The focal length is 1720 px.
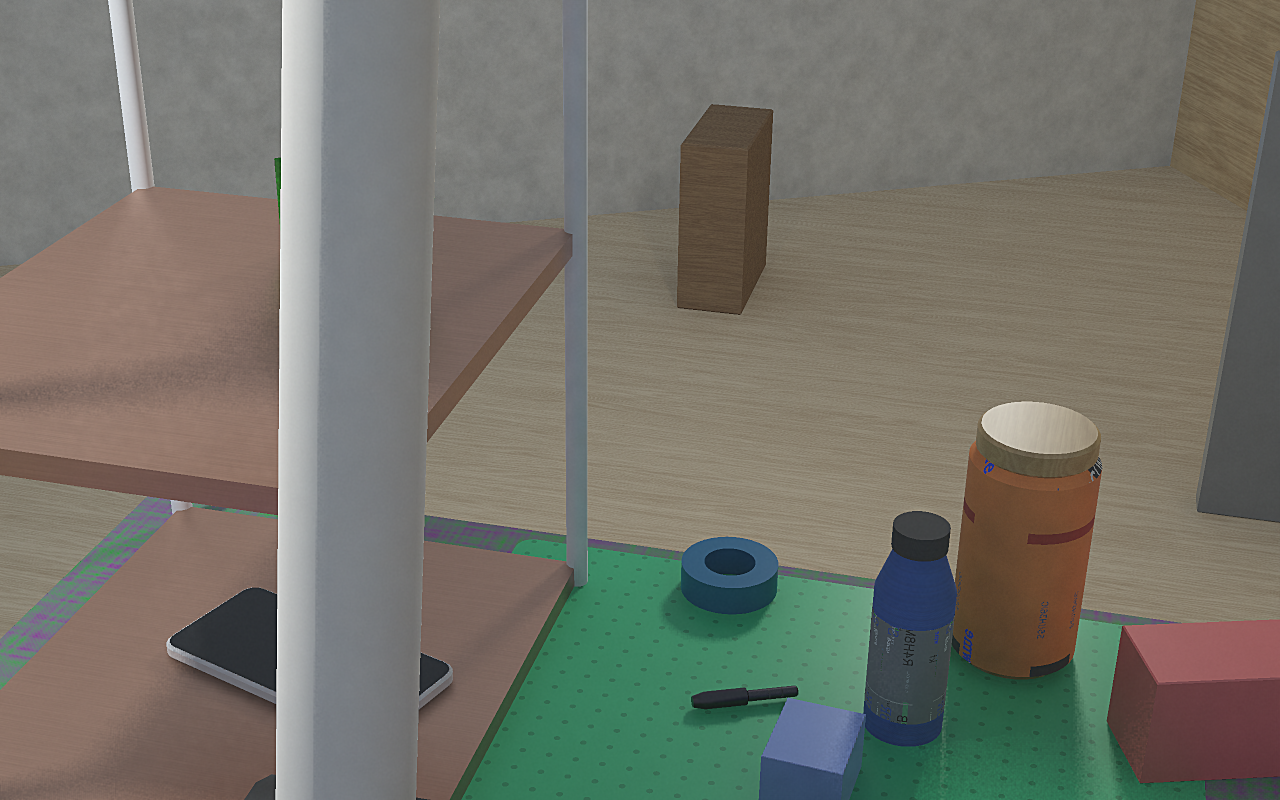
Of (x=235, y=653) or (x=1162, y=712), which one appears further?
(x=235, y=653)

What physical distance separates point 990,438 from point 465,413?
2.440 metres

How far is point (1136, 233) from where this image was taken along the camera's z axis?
13.947 ft

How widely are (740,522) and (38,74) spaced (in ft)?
6.414

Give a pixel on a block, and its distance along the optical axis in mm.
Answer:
(812, 753), 879 mm

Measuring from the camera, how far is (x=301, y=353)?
51.3cm

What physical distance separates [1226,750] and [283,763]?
1.833 ft

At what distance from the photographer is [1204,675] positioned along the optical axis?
89.2 centimetres

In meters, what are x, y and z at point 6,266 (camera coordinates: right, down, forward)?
(-1.458, -0.307, 3.966)

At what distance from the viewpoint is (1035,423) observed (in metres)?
0.963

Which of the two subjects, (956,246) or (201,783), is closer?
(201,783)

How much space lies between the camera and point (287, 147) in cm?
50.4

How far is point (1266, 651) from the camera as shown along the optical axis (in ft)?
2.994

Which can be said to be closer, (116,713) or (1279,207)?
(116,713)

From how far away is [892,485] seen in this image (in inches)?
121.89

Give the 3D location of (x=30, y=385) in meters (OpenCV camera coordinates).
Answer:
(-0.281, -0.007, 0.793)

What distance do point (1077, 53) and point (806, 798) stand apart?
3924 mm

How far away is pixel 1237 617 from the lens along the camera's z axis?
2727 millimetres
